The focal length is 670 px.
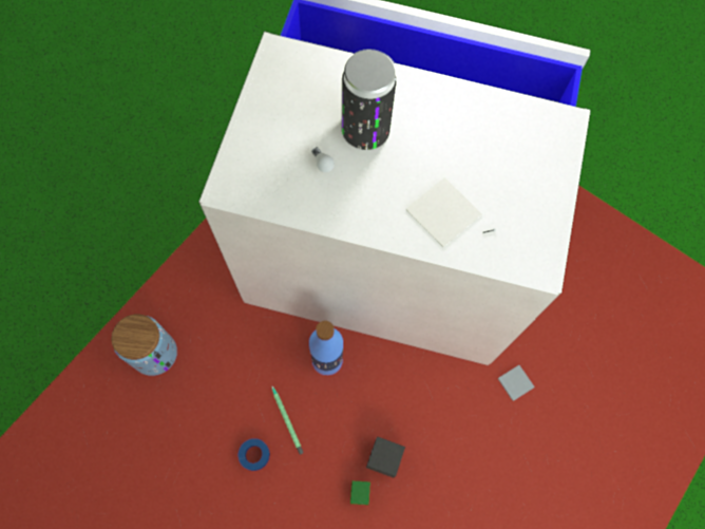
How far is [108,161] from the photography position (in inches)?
92.54

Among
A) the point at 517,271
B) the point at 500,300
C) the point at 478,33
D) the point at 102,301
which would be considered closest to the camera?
the point at 517,271

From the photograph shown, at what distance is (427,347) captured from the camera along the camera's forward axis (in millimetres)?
1320

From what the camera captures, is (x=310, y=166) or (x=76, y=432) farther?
(x=76, y=432)

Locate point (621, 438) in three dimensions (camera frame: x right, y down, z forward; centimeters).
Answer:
(51.8, 33.6, 127.8)

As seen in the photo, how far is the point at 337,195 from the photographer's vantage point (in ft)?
3.098

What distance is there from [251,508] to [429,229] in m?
0.642

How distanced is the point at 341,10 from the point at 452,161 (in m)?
0.341

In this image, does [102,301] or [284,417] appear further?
[102,301]

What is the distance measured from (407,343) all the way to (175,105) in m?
1.519

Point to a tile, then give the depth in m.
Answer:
[443,211], 0.936 m

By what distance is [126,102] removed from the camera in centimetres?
243.4

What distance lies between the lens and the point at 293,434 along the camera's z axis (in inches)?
49.70

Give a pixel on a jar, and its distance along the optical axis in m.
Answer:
(367, 99), 0.854 m

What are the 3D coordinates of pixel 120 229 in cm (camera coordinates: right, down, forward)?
(-77.0, -11.6, 226.2)

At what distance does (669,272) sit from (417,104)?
74.5 cm

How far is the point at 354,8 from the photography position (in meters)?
1.096

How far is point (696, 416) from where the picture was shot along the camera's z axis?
129.5 cm

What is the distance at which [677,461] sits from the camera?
126.5cm

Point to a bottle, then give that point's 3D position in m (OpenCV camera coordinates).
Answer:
(326, 348), at (-0.044, 0.145, 1.156)
